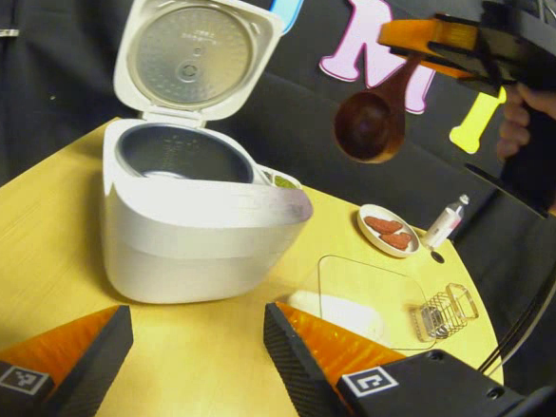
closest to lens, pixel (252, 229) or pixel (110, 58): Pixel (252, 229).
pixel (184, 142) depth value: 49.8 centimetres.
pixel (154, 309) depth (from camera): 35.8 centimetres.
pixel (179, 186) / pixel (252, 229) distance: 8.6 centimetres.
